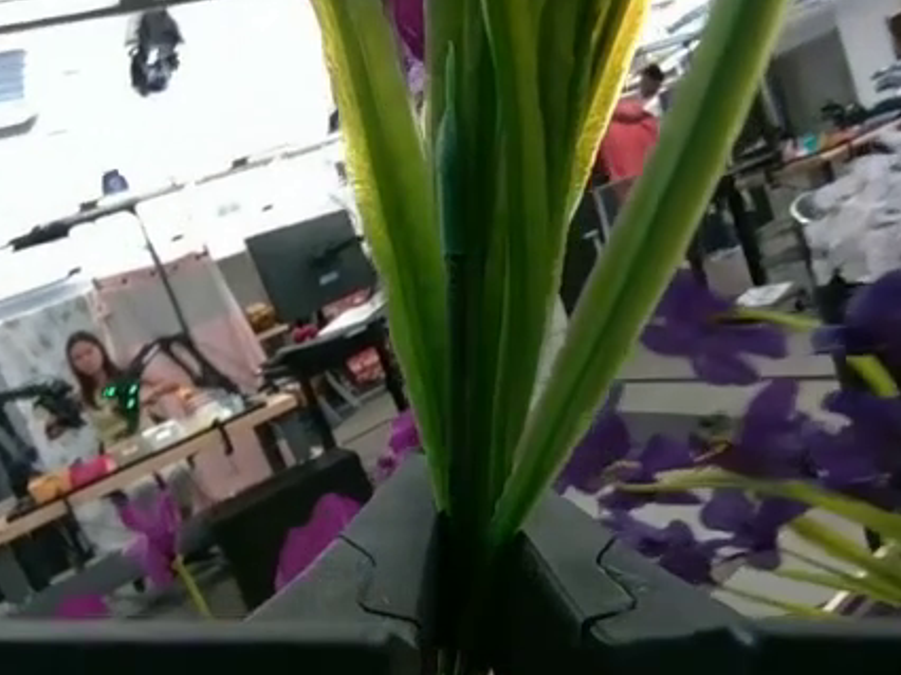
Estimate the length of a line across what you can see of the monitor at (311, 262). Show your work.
Real size ~ 39.0 cm
Endpoints: (295, 224), (329, 302)
Size in pixels = sqrt((329 - 295)**2 + (302 - 224)**2) = 85 px
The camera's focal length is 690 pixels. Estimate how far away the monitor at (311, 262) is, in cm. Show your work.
Distance from the camera = focal length * real size / size in pixels = 690 * 39.0 / 85 = 316.6 cm
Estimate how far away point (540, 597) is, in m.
0.07
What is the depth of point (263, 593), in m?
2.51
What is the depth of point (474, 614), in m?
0.08
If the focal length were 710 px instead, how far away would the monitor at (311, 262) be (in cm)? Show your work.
Distance from the camera = focal length * real size / size in pixels = 710 * 39.0 / 85 = 325.8 cm
